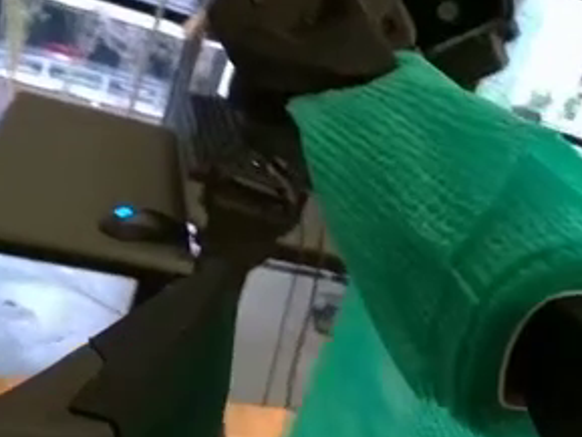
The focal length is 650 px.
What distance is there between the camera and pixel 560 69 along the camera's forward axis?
12.345 ft

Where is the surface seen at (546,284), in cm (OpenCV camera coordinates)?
(3.5, 0.9, 8.8)

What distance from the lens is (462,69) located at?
24.7 centimetres

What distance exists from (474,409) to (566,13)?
159.59 inches

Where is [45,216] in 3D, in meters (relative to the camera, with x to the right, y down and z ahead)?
(-0.367, -0.005, 0.985)

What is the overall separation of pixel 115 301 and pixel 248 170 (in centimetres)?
193.7

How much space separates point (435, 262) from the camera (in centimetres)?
9.6

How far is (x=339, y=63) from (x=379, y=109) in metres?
0.060

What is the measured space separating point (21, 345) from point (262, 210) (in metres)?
1.704

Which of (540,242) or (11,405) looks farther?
(540,242)

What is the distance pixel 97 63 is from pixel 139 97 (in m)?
0.269

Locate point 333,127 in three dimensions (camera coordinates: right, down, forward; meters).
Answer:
(0.008, -0.017, 0.120)

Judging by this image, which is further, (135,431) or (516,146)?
(516,146)

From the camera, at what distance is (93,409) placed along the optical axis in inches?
2.42

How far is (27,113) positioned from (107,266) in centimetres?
51.4

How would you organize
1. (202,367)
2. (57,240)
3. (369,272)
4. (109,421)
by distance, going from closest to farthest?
(109,421), (202,367), (369,272), (57,240)

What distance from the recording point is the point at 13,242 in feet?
3.006

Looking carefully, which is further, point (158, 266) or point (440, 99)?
point (158, 266)

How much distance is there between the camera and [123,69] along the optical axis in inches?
130.31

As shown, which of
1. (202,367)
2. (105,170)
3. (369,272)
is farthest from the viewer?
(105,170)

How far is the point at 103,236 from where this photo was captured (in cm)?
98.2

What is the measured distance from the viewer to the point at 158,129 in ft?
4.671

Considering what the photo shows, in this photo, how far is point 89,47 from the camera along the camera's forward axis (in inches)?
127.75
